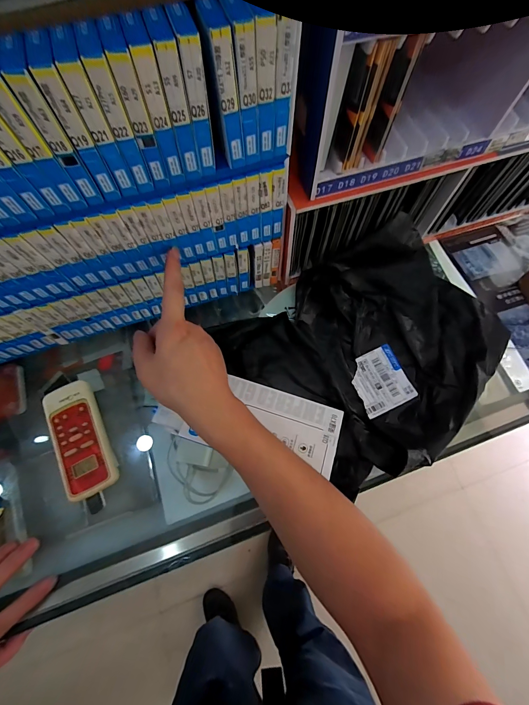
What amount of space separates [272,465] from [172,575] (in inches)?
51.37

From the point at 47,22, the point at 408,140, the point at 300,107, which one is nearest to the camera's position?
the point at 47,22

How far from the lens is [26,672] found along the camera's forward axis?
109.0 centimetres

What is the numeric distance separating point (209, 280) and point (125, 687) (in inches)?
60.08

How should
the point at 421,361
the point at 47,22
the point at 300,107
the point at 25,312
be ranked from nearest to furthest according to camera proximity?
1. the point at 47,22
2. the point at 300,107
3. the point at 25,312
4. the point at 421,361

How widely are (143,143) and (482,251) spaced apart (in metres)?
0.489

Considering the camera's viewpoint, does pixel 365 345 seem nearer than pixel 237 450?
No

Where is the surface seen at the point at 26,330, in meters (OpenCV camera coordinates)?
(-0.277, -0.025, 0.360)

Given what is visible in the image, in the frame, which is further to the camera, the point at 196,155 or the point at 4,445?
the point at 4,445

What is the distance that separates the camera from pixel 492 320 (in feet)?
1.237

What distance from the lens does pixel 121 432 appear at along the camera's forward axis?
0.633 metres

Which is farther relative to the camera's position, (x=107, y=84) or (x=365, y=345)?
(x=365, y=345)

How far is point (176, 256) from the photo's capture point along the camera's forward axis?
1.011ft

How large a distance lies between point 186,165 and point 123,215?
2.78 inches

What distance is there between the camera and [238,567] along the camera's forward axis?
3.750ft

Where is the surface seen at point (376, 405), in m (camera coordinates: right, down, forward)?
(0.141, 0.066, 0.376)

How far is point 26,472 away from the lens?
58.8cm

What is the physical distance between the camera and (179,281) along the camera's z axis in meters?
0.300

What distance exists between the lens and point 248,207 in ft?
0.971

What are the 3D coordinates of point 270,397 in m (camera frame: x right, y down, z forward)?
(0.008, 0.056, 0.372)

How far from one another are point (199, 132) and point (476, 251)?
448mm

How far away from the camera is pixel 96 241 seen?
276 millimetres

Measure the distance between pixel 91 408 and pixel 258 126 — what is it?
350 mm
